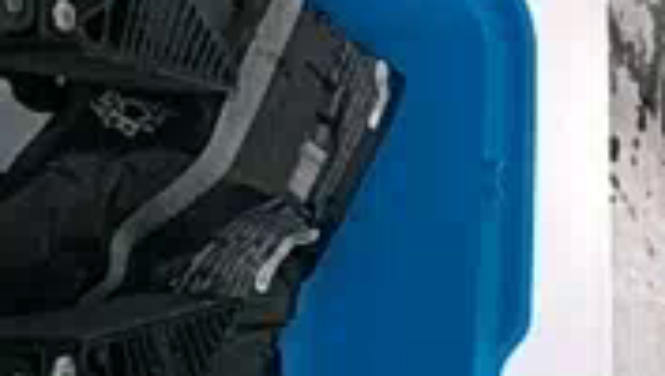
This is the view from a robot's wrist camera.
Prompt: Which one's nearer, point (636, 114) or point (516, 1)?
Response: point (516, 1)

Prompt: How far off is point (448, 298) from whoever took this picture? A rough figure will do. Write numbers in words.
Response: twenty-four centimetres

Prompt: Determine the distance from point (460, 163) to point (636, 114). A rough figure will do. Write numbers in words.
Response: two hundred one centimetres

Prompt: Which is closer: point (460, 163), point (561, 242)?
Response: point (460, 163)

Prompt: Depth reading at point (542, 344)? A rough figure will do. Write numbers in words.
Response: thirty-six centimetres

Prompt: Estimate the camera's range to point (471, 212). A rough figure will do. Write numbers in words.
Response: twenty-four centimetres

